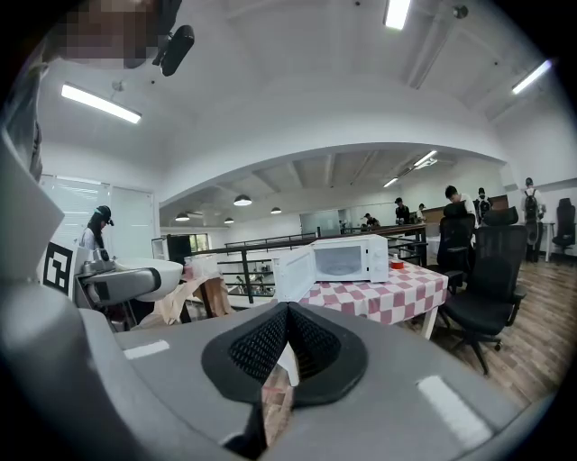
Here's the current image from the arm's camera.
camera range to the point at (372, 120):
1.420 metres
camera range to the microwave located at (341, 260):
0.995 metres
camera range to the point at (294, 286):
0.609 metres
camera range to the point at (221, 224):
5.998 metres
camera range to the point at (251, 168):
1.881 metres
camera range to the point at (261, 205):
6.744 metres
